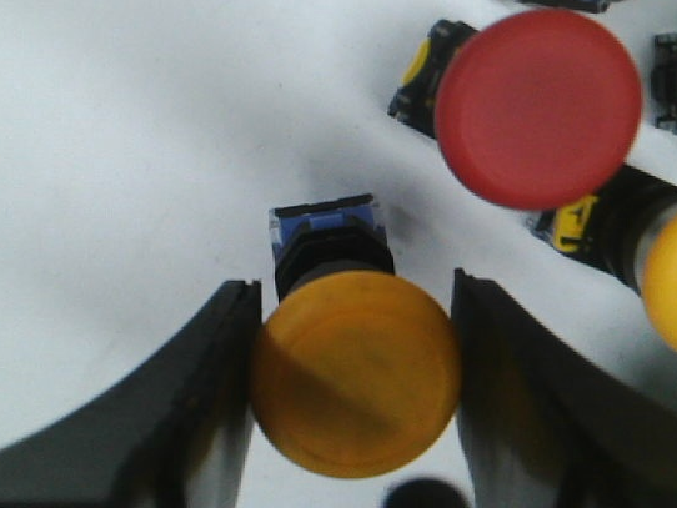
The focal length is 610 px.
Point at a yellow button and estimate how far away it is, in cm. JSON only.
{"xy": [357, 367], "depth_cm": 10.5}
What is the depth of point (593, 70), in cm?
11.1
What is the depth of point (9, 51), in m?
0.175
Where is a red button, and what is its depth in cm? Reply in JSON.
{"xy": [537, 111], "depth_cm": 11.2}
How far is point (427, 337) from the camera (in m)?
0.102
